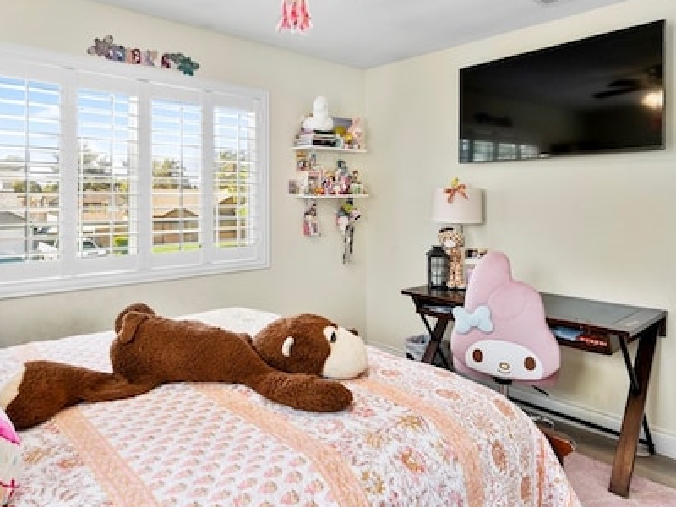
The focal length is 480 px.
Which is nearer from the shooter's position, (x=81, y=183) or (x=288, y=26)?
(x=288, y=26)

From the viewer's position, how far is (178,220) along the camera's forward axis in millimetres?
2875

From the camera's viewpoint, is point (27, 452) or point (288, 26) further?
point (288, 26)

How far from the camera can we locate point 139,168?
2647 millimetres

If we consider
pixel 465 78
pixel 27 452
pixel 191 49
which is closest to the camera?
pixel 27 452

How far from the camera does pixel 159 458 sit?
114cm

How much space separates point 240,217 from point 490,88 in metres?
1.86

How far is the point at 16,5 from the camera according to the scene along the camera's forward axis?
6.86ft

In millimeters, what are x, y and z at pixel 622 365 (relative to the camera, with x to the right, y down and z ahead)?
(1562, 614, 3098)

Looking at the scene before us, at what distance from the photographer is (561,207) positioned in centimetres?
319

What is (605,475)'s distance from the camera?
269 cm

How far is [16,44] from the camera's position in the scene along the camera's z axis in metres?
2.10

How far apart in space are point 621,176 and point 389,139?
61.8 inches

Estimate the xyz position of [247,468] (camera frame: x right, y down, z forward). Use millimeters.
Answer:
(-217, 491, 1135)

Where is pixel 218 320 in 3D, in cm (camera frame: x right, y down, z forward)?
(-58, 31, 227)

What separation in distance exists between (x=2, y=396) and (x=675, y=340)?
313 cm

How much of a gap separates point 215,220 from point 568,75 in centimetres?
229

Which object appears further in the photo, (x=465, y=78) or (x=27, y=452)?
(x=465, y=78)

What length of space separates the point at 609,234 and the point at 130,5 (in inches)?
118

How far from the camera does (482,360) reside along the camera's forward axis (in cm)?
266

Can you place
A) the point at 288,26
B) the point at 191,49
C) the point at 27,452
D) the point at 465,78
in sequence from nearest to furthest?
1. the point at 27,452
2. the point at 288,26
3. the point at 191,49
4. the point at 465,78

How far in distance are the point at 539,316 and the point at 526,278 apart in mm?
877

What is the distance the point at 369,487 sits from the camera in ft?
3.99
